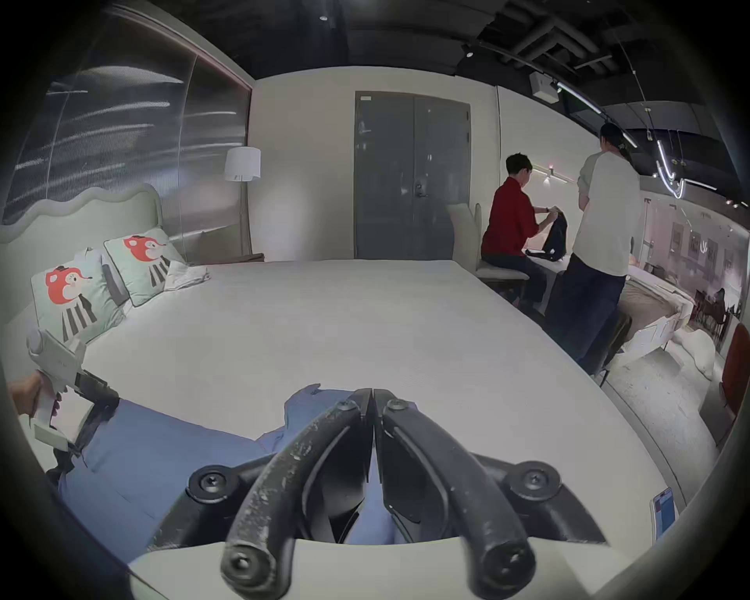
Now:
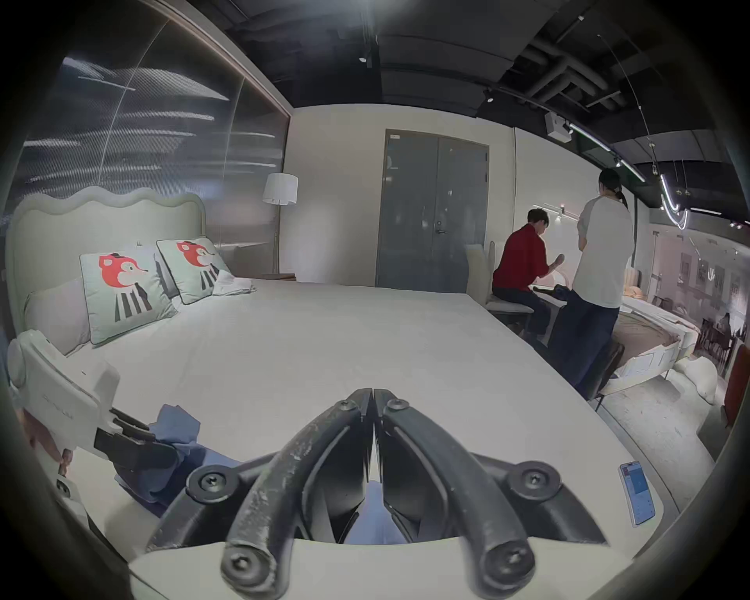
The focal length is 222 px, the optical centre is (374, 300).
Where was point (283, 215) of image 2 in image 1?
[250, 194]
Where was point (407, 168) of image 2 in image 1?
[380, 131]
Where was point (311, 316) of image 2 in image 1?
[260, 305]
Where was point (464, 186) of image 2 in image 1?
[444, 147]
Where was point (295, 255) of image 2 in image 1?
[264, 233]
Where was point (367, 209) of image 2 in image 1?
[340, 177]
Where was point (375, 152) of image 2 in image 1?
[345, 116]
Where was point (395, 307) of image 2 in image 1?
[366, 283]
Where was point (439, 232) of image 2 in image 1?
[419, 196]
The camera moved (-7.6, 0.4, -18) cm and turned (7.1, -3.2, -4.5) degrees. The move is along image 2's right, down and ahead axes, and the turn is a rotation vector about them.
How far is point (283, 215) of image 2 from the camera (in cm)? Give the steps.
Match in image 1: (250, 194)
Lens distortion: too large to triangulate
Estimated depth ≈ 267.7 cm
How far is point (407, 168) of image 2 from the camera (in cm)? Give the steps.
Match in image 1: (380, 131)
Lens distortion: too large to triangulate
Estimated depth ≈ 249.7 cm
